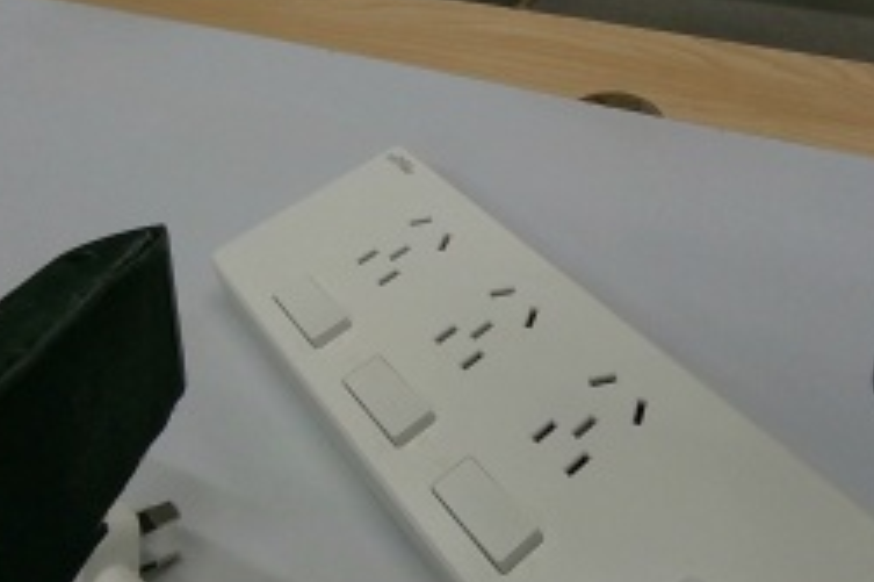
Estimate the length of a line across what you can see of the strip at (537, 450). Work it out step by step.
Physical span ~ 8.4 cm
Edges: (446, 566), (632, 331)
Span in pixels = sqrt((632 - 446)**2 + (566 - 331)**2) = 300 px
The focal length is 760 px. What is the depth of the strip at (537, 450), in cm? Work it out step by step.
Depth = focal length * physical span / span in pixels = 760 * 8.4 / 300 = 21.3 cm
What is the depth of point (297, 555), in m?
0.213
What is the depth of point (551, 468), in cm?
19.6
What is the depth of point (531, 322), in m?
0.230
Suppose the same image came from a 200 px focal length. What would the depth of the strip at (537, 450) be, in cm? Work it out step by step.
Depth = focal length * physical span / span in pixels = 200 * 8.4 / 300 = 5.6 cm
